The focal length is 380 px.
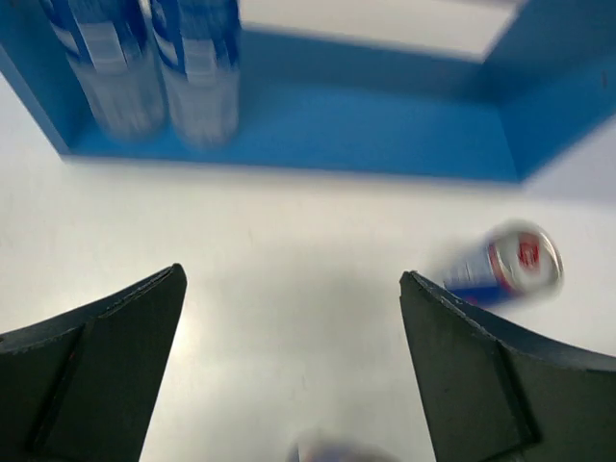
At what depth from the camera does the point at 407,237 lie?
398 millimetres

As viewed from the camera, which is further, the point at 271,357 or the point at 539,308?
the point at 539,308

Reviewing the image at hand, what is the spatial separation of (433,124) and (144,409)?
1.445 feet

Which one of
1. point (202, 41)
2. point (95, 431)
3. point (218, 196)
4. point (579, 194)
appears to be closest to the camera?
point (95, 431)

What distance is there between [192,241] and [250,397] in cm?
14.8

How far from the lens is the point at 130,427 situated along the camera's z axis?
0.106 m

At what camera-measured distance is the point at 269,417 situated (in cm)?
30.6

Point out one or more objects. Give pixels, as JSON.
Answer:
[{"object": "water bottles", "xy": [200, 77]}]

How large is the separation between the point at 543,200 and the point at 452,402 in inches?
17.63

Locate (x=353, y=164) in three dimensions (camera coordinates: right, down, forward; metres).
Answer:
(0.052, -0.076, 0.412)

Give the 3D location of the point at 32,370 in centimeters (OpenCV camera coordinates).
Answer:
(-5.0, 2.5, 6.8)

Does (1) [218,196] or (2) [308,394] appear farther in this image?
(1) [218,196]

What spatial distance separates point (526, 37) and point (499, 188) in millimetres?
179

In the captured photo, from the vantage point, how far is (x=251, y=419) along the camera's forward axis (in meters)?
0.303

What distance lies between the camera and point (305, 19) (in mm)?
490

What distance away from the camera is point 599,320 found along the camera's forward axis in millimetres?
406

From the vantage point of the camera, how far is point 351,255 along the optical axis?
0.377m

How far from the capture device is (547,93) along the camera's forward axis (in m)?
0.409
